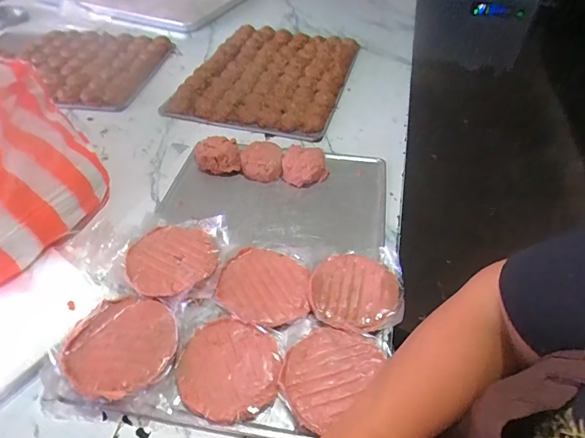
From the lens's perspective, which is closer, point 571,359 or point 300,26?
point 571,359

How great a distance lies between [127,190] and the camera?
0.636 m

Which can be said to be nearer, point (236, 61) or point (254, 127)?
point (254, 127)

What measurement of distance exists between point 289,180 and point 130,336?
32.3cm

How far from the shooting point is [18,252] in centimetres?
48.5

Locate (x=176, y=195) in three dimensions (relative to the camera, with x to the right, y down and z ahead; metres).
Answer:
(-0.176, -0.035, 0.616)

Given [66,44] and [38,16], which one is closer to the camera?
[66,44]

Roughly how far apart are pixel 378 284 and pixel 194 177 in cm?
33.4

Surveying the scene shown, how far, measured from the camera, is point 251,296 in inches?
18.99

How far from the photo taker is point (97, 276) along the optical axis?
483mm

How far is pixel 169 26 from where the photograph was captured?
107.7 cm

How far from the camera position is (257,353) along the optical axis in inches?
17.06

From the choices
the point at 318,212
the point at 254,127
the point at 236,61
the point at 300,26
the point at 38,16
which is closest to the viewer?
the point at 318,212

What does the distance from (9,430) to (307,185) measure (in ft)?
1.500

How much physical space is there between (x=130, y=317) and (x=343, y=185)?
0.351 meters

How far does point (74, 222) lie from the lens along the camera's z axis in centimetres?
55.6

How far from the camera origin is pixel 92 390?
393mm

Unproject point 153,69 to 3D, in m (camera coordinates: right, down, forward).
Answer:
(-0.312, -0.337, 0.907)

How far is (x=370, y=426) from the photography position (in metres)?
0.327

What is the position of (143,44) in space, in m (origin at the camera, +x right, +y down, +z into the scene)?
(-0.354, -0.416, 0.964)

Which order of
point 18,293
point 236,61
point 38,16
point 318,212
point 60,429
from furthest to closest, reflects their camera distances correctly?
point 38,16, point 236,61, point 318,212, point 18,293, point 60,429

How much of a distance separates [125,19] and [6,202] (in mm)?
820

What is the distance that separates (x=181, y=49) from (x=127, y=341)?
0.818m
